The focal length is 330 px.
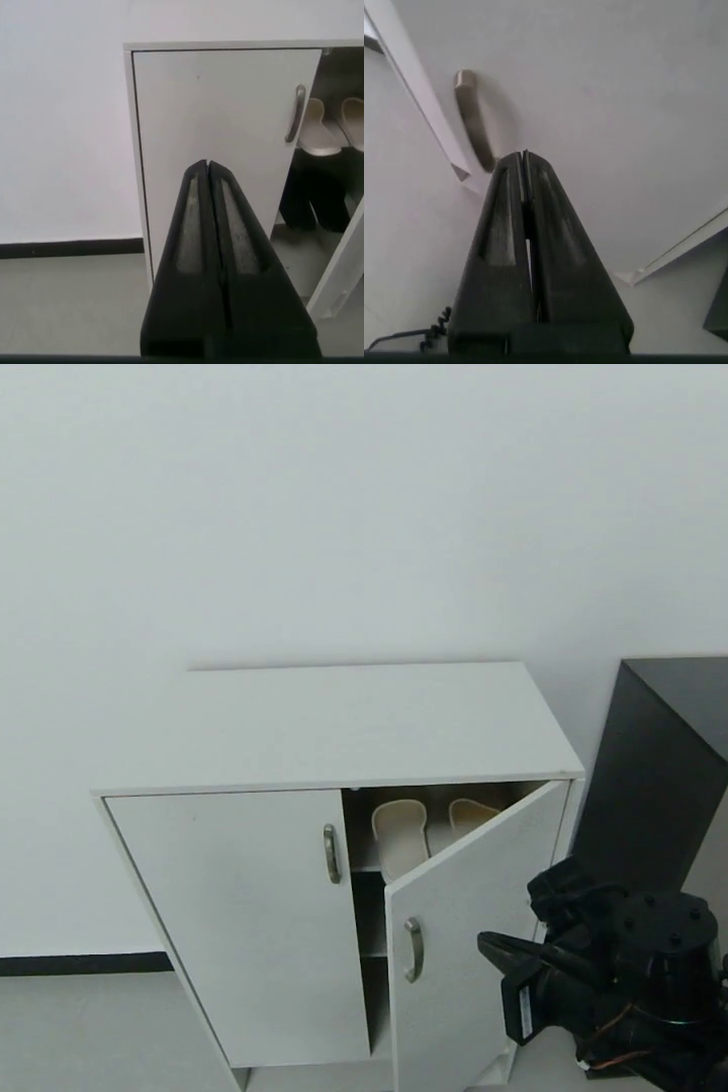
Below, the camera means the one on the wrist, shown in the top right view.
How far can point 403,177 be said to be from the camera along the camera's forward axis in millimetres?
1078

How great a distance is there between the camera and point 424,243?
998 millimetres

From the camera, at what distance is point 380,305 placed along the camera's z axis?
3.076 feet

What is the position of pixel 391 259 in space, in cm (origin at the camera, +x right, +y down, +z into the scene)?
(-48.1, 24.2, 98.6)

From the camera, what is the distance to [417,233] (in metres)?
1.009

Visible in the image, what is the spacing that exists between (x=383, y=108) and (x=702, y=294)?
118.0cm

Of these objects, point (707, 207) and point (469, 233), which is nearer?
point (707, 207)

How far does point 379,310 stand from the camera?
3.058ft

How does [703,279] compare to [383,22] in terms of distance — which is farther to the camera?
[703,279]

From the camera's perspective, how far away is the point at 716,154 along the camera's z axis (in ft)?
1.144

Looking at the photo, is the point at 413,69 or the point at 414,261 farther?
the point at 414,261

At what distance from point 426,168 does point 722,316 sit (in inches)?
35.81

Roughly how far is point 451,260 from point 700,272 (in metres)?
0.680

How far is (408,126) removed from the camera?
1.146 metres

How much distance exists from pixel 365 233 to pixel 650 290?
86.9 centimetres

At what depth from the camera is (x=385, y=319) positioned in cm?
92.1

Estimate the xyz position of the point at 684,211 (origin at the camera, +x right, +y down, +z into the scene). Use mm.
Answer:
(182, 40, 475)

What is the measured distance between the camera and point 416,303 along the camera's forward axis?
0.938 meters

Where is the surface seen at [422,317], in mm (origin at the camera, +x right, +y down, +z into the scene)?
(-357, 393, 922)

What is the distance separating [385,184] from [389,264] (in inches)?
10.70

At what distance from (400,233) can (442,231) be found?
14.0cm
